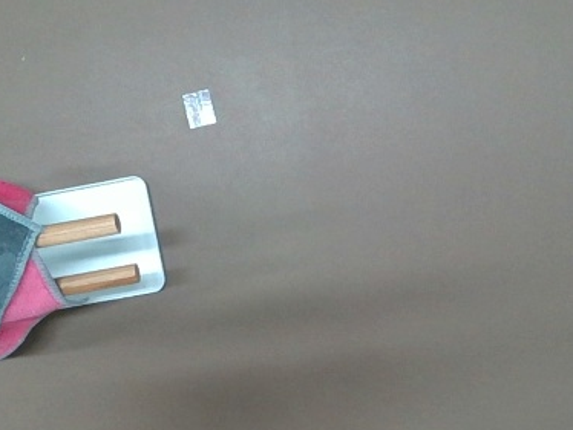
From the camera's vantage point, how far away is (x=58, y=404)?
535 mm

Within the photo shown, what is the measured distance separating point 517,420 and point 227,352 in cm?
27.7

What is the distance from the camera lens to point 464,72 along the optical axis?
539mm

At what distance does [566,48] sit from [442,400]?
0.334 metres

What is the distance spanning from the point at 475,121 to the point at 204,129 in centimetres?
24.1

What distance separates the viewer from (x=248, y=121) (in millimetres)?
533

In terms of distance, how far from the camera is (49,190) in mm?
528

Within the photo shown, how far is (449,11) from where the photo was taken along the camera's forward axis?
0.537 m

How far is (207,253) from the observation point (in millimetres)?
536

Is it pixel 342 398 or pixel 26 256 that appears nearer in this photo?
pixel 26 256

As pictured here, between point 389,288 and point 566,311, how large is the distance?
0.164 meters

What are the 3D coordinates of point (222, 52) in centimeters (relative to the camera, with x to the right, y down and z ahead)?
(-5.7, -14.3, 53.0)

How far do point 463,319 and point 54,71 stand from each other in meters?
0.431

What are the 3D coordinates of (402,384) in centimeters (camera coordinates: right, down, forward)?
(10.7, 15.8, 54.7)

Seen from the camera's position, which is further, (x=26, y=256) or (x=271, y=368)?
(x=271, y=368)

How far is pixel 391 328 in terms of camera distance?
1.788 feet

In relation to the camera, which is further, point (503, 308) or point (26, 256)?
point (503, 308)

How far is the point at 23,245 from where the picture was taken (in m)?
0.402

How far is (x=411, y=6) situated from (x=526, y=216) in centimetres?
21.3

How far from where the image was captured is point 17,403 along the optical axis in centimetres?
53.3

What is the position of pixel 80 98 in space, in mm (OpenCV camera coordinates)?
(-184, -104, 526)
